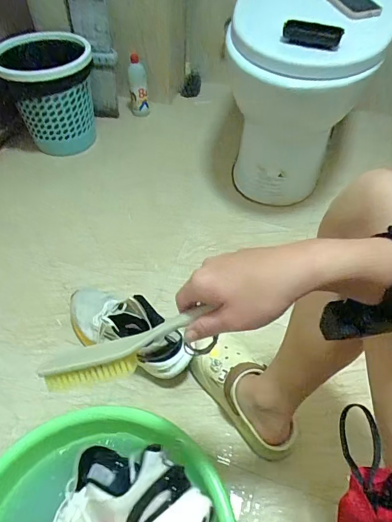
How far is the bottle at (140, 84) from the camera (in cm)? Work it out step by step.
Endpoints: (135, 52), (140, 116)
Real size ≈ 21.8 cm
Apparent size = sqrt((140 - 135)^2 + (116 - 52)^2) = 64 px
Focal length ≈ 380 px
Distance from the camera = focal length * real size / apparent size = 380 * 21.8 / 64 = 129.4 cm
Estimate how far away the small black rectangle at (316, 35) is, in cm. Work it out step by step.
Endpoints: (282, 30), (340, 40)
Real size ≈ 11.5 cm
Apparent size = sqrt((340 - 282)^2 + (40 - 30)^2) = 59 px
Distance from the camera = focal length * real size / apparent size = 380 * 11.5 / 59 = 74.1 cm
